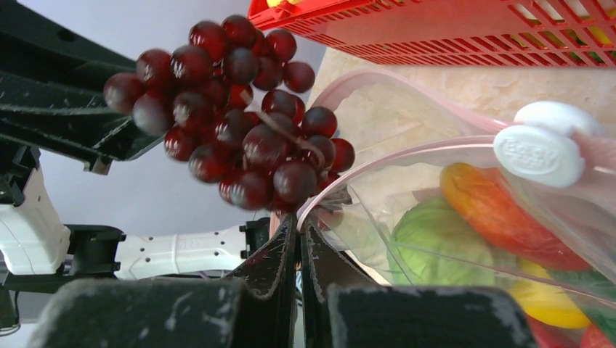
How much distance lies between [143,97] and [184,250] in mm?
381

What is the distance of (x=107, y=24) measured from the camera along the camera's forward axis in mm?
589

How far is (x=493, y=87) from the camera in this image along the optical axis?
377mm

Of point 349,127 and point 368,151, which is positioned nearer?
point 368,151

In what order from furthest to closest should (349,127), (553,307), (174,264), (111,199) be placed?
(111,199)
(349,127)
(174,264)
(553,307)

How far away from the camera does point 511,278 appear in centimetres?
22.9

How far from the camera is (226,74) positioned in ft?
0.545

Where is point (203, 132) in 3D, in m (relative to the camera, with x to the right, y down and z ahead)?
(-0.053, -0.022, 0.159)

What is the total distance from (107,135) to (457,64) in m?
0.398

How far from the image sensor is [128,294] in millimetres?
33

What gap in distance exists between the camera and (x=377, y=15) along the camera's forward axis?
29.7cm

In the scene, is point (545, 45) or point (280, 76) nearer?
point (280, 76)

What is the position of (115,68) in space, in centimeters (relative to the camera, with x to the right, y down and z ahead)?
(-11.3, -6.3, 18.1)

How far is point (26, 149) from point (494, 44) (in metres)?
0.458

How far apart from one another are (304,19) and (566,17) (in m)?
0.238

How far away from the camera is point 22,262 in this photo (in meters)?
0.390

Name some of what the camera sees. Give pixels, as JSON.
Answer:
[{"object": "pinkish zipper", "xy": [407, 151]}]

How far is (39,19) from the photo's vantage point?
0.172 meters
